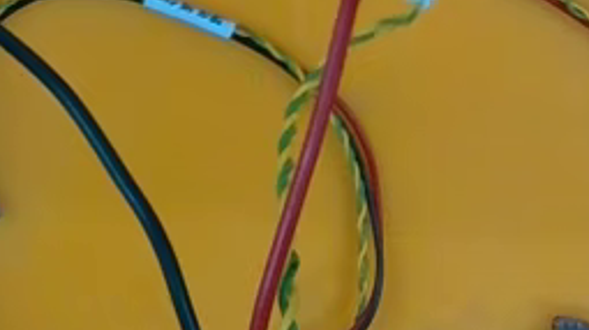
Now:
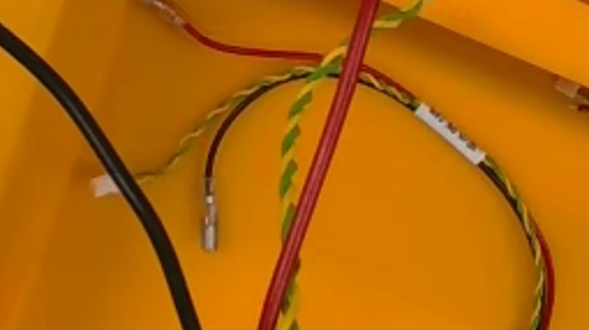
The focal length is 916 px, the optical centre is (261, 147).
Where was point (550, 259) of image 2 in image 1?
[351, 114]
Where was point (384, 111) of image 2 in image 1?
[110, 14]
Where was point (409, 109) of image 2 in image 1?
[136, 2]
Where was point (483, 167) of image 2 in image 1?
[238, 38]
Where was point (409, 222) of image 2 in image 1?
[186, 124]
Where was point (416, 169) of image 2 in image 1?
[170, 64]
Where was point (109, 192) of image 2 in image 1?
out of view
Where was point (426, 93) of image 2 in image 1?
out of view
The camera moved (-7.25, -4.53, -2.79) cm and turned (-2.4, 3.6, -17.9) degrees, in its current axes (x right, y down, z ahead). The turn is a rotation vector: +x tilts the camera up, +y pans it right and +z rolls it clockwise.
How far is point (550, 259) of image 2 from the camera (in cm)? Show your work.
Same point in image 1: (351, 114)
Lens distortion: small
With the camera's turn undone = (351, 114) rotated by (2.4, -3.6, 17.9) degrees = (306, 97)
Parallax in x = 306 - 550 = -244 px
Pixels from centre = 306 - 261 = 45 px
Depth = (focal length × move right - pixels from centre × move ahead) / parallax = (916 × (-7.25) - 45 × (-2.79)) / (-244) = (-6641 - (-125.55)) / (-244) = -6515.45 / (-244) = 26.7 cm
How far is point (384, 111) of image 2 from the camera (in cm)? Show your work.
Same point in image 1: (110, 14)
Lens distortion: small
With the camera's turn undone = (110, 14) rotated by (2.4, -3.6, 17.9) degrees = (105, -76)
Parallax in x = 105 - 384 = -279 px
Pixels from centre = 105 - 261 = -156 px
Depth = (focal length × move right - pixels from centre × move ahead) / parallax = (916 × (-7.25) - (-156) × (-2.79)) / (-279) = (-6641 - 435.24) / (-279) = -7076.24 / (-279) = 25.4 cm
